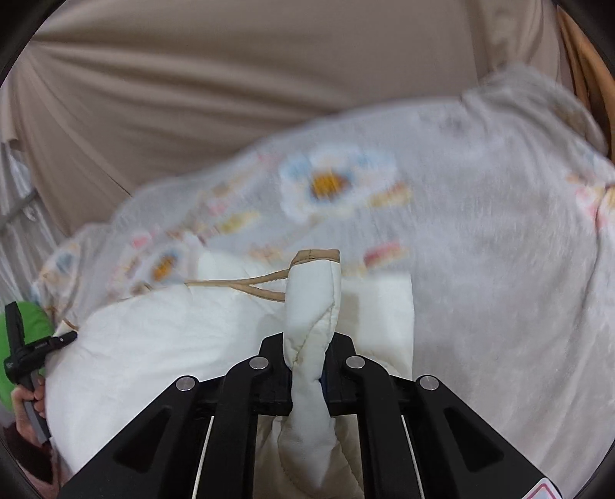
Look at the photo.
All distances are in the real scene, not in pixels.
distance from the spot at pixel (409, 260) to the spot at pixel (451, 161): 18 centimetres.
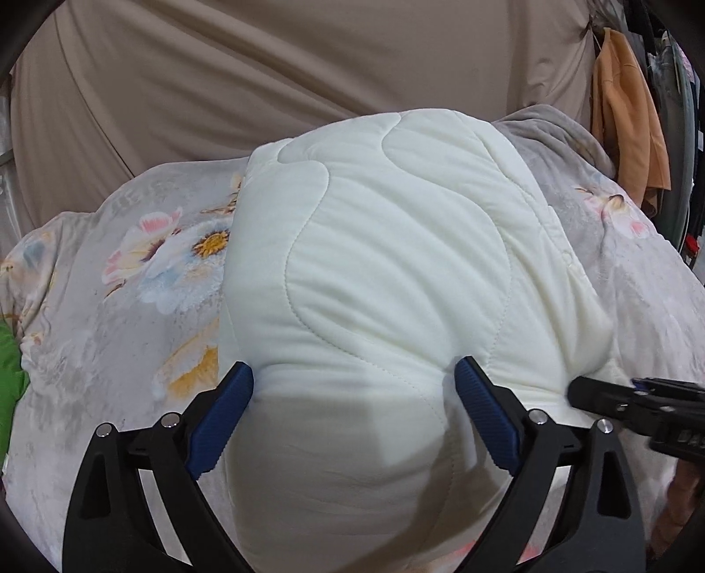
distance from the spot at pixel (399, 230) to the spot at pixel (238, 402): 10 centimetres.
